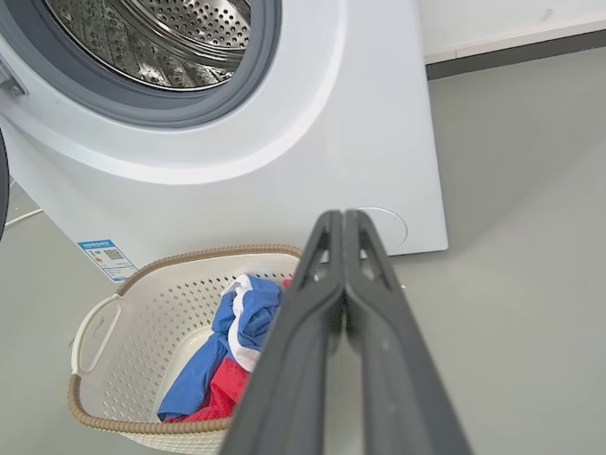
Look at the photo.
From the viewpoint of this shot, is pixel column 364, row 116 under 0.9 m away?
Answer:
Yes.
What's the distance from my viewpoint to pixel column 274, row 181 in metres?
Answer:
0.606 m.
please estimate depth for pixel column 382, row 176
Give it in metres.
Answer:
0.574 m.
